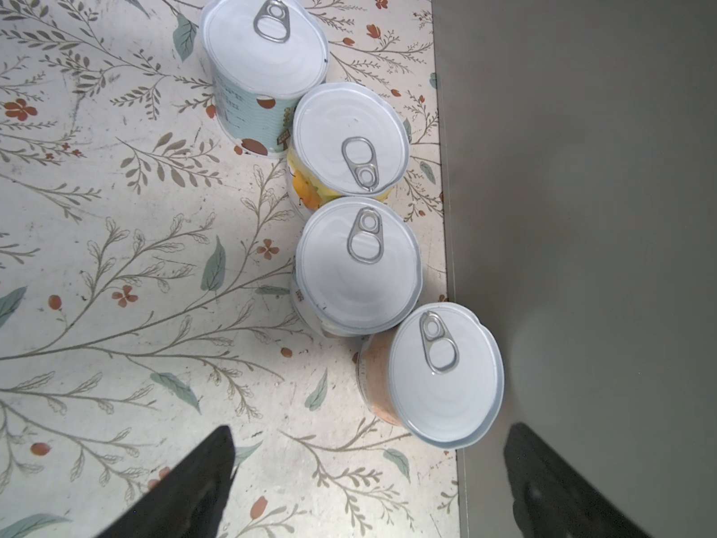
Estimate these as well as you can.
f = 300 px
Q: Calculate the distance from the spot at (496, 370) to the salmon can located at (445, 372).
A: 3.5 cm
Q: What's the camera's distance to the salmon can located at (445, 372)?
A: 17.0 cm
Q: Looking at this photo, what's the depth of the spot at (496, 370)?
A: 17.9 cm
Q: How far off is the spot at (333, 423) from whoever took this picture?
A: 20.5 cm
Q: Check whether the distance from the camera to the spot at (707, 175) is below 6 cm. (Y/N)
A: N
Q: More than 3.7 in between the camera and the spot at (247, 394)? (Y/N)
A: Y
